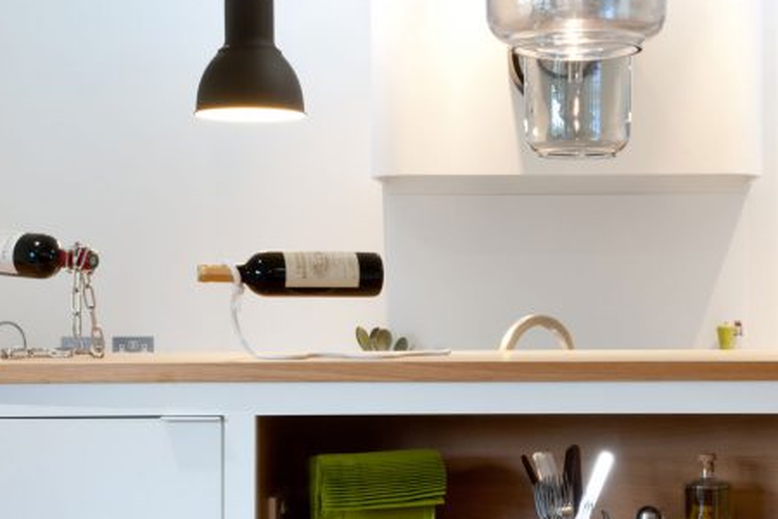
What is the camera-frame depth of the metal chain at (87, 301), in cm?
273.4
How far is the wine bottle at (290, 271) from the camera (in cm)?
265.8
